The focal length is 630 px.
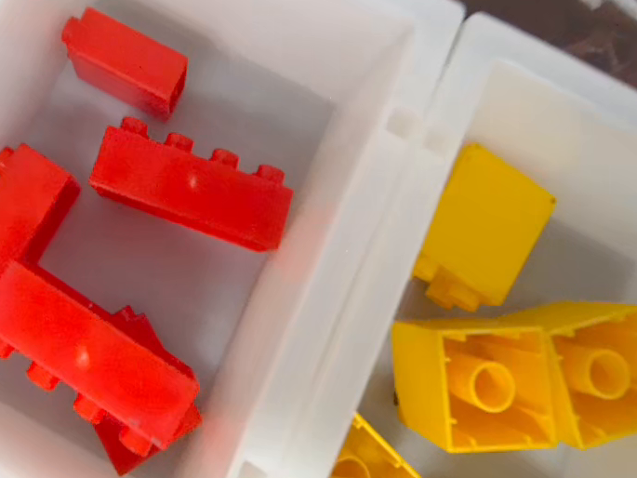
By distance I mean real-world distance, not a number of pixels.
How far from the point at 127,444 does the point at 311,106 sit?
12.8 centimetres

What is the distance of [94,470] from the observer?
0.202m

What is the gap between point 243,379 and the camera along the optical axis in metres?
0.179

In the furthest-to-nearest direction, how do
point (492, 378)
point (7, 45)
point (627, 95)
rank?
point (492, 378), point (627, 95), point (7, 45)

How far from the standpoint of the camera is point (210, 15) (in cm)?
21.1

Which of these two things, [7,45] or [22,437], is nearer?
[7,45]

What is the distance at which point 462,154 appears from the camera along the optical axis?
21.7cm

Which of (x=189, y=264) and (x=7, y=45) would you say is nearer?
(x=7, y=45)

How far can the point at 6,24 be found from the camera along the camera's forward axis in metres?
0.151

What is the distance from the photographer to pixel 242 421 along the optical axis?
0.525ft

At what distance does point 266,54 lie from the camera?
22.5 cm

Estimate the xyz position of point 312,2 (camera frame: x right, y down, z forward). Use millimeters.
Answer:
(-3, -63, 177)

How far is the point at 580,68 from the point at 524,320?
7.4cm

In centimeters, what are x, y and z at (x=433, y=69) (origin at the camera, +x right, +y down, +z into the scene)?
(2.8, -4.1, 16.9)

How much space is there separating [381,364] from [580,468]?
7.1 cm

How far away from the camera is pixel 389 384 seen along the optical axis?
241 mm

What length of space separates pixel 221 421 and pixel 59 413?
6.8 cm

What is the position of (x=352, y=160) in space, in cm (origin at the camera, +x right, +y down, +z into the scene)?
(0.7, -2.0, 16.8)

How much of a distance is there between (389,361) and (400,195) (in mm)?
92

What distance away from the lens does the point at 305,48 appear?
0.683ft

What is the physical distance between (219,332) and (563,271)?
0.126 m

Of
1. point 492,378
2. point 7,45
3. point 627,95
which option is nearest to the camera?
point 7,45

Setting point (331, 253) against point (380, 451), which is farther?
point (380, 451)
